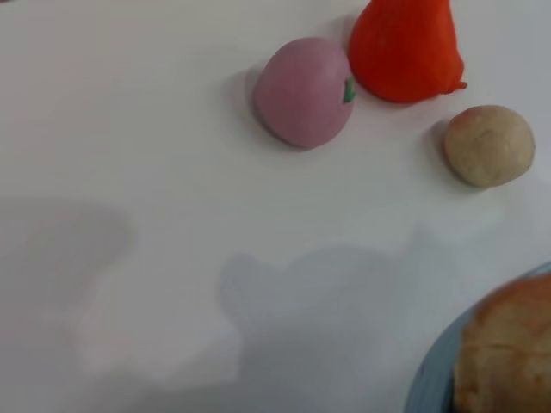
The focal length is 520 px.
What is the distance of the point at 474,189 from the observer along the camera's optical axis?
38.1cm

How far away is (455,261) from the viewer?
0.343 meters

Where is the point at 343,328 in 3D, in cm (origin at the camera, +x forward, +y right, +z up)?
(28.9, 4.0, -6.6)

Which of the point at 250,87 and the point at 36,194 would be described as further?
the point at 250,87

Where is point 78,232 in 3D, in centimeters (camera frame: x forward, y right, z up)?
(25.7, -9.3, -1.2)

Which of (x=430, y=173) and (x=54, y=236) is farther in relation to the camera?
(x=430, y=173)

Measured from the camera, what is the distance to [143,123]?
0.981 ft

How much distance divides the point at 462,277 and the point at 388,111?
129 millimetres

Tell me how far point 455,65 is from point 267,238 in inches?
7.59

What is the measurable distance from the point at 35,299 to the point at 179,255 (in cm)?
7.0

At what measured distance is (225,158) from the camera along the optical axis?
31.0cm

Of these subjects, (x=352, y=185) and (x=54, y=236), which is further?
(x=352, y=185)

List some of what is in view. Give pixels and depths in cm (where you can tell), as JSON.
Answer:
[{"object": "bread", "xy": [509, 353]}, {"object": "pink fruit", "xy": [304, 92], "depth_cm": 30.4}]

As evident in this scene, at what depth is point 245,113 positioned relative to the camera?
331 mm

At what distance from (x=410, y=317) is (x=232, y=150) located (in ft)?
0.474

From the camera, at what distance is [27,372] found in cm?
22.3

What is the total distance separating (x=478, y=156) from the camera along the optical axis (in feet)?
1.180

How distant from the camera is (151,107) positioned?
0.306 m
